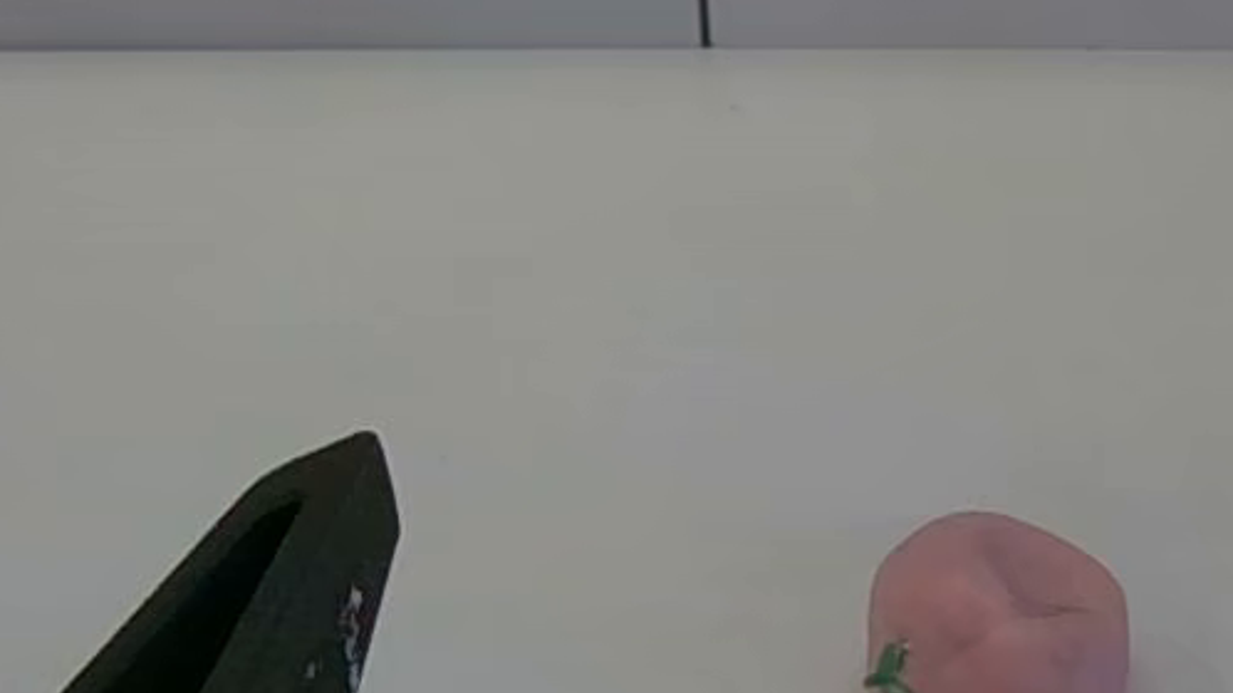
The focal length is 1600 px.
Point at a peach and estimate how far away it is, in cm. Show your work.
Position in the image: (999, 647)
Endpoints: (866, 637), (1129, 668)
Apparent size = sqrt((1129 - 866)^2 + (668 - 637)^2) = 265 px
Real size ≈ 5.3 cm
Distance from the camera = focal length * real size / apparent size = 1600 * 5.3 / 265 = 32.0 cm
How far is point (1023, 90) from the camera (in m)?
0.622
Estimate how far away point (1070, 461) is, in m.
0.427
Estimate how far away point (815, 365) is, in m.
0.468
